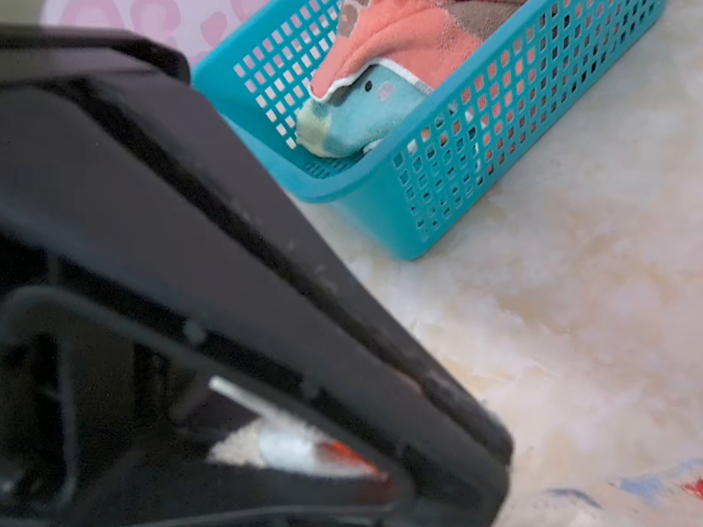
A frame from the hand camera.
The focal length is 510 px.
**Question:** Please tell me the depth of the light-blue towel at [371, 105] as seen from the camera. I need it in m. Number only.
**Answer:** 0.43

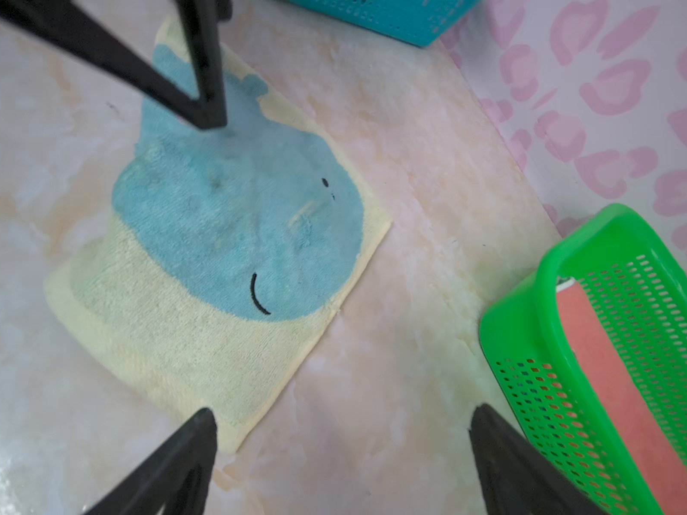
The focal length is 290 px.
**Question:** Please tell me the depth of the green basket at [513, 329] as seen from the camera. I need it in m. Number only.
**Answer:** 0.25

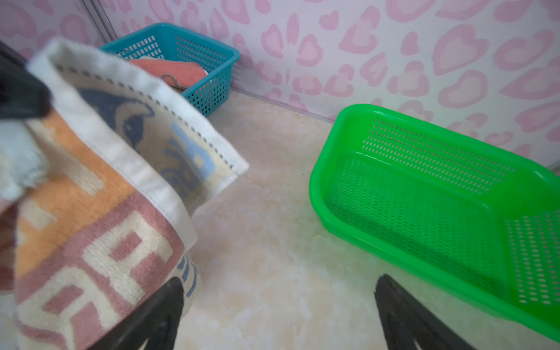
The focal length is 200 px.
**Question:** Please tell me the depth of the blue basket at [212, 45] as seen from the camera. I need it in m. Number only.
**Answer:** 0.47

